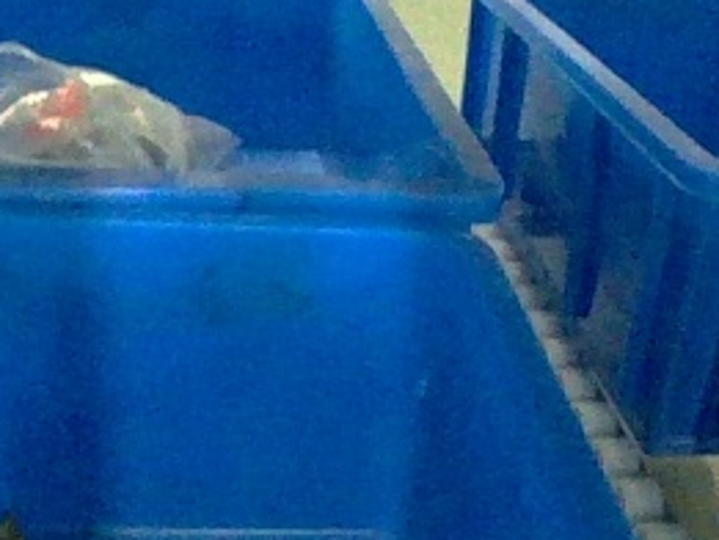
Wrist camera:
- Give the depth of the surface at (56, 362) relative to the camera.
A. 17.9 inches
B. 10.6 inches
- A
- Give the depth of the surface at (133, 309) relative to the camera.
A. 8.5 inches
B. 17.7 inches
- B
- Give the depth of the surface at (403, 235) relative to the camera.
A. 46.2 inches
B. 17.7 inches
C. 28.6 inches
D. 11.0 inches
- B
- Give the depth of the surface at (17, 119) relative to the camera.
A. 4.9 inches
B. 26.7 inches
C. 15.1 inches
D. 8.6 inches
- B
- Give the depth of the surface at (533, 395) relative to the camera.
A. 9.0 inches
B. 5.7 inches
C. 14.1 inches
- C
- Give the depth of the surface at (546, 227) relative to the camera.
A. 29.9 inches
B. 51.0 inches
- A
